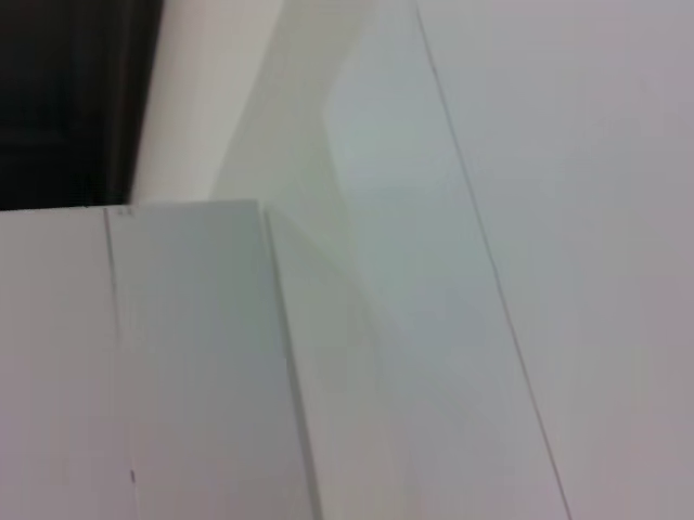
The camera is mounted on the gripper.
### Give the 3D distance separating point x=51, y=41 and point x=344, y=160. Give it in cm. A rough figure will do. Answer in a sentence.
The vector from point x=51, y=41 to point x=344, y=160 has a length of 291 cm.

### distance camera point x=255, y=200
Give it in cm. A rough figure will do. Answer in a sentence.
The distance from the camera to point x=255, y=200 is 163 cm.

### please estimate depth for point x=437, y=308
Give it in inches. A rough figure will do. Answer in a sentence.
From the viewpoint of this photo, point x=437, y=308 is 36 in away.

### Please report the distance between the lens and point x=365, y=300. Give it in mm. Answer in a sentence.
The range from the camera to point x=365, y=300 is 1120 mm.

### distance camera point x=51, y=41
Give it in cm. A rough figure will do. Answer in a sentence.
Point x=51, y=41 appears at a camera distance of 341 cm.

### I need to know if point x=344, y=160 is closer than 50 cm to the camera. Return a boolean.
False

